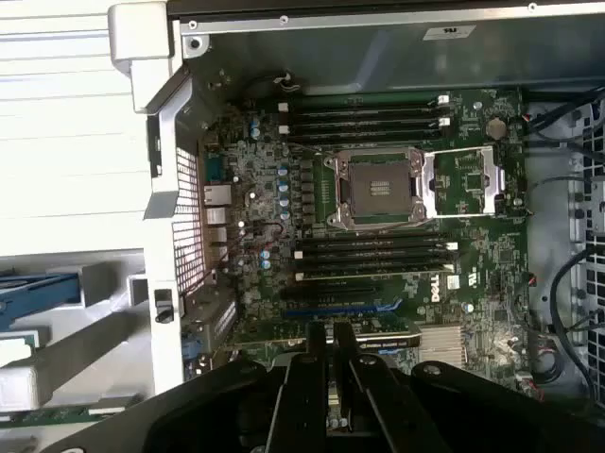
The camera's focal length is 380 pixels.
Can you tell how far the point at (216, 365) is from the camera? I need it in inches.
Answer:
I'd say 10.4 in.
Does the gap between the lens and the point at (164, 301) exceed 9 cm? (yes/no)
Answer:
Yes
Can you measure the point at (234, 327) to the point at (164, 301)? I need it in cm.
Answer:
Roughly 13.3 cm.
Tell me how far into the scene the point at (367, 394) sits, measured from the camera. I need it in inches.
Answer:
Close to 3.6 in.
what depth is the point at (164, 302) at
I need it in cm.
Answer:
21.0 cm from the camera.
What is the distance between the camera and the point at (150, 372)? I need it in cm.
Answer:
The point at (150, 372) sits about 37.9 cm away.
